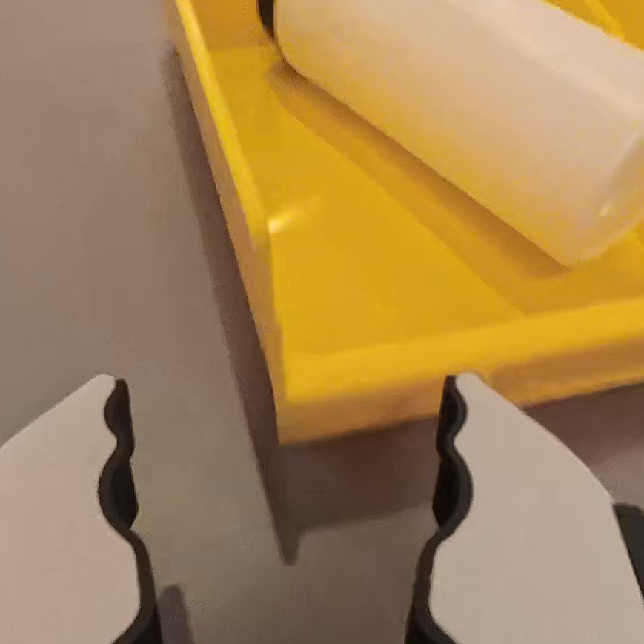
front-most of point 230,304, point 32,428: Point 32,428
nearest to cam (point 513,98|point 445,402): Point 445,402
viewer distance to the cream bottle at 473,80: 25.0 centimeters
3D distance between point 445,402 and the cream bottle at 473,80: 17.2 centimeters
